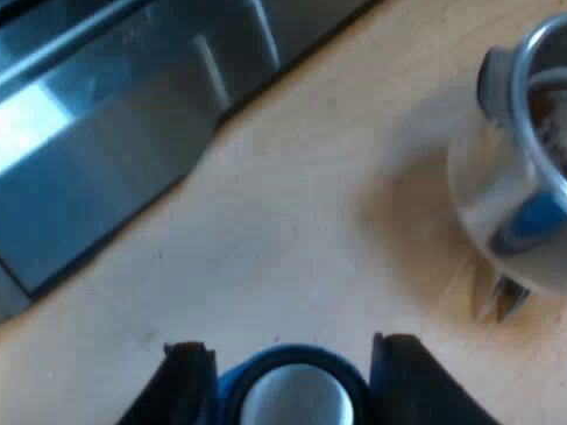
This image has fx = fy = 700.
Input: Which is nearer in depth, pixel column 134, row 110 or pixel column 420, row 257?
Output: pixel column 134, row 110
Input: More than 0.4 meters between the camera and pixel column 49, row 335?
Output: no
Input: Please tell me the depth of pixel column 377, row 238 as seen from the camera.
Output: approximately 0.204 meters
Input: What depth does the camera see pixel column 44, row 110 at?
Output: approximately 0.150 meters
